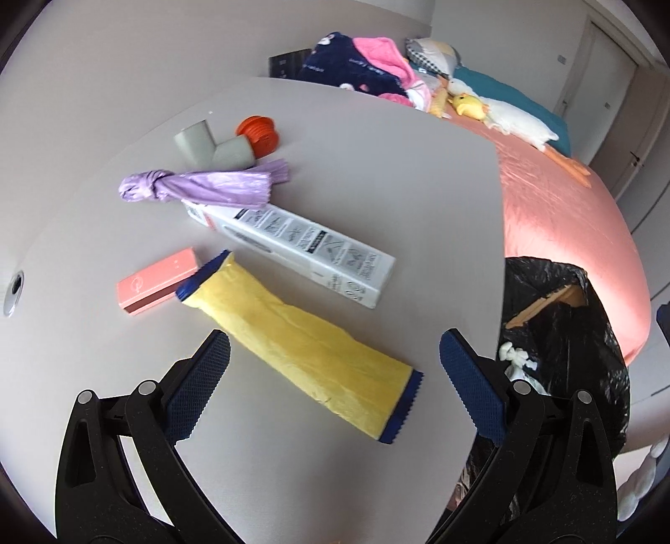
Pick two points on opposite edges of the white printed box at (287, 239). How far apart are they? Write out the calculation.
Real size: about 3.4 cm
Endpoints: (277, 262), (298, 215)
Apparent size = sqrt((298 - 277)^2 + (262 - 215)^2) = 51 px
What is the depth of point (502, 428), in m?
0.051
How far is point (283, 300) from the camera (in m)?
0.159
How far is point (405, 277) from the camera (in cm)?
17.8
